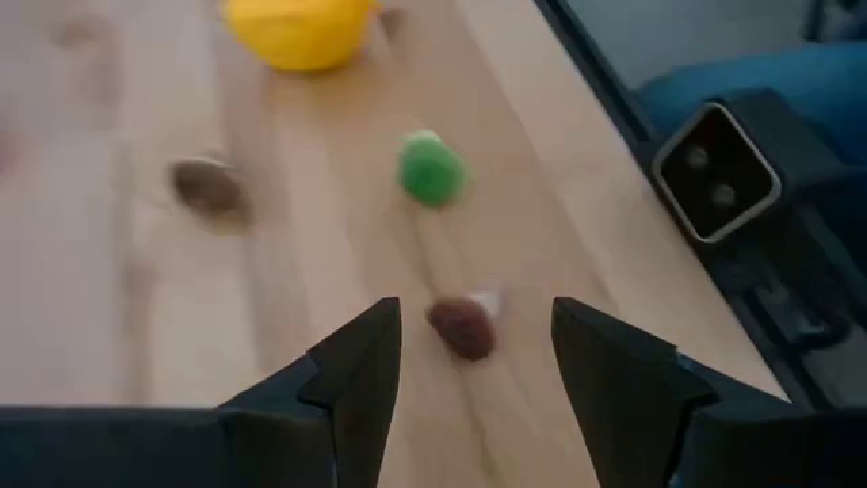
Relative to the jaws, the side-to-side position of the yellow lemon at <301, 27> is 7.3 cm left.
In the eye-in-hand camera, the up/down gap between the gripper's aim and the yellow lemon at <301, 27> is 8.2 cm up.
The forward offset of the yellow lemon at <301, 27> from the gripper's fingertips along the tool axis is 12.7 cm.
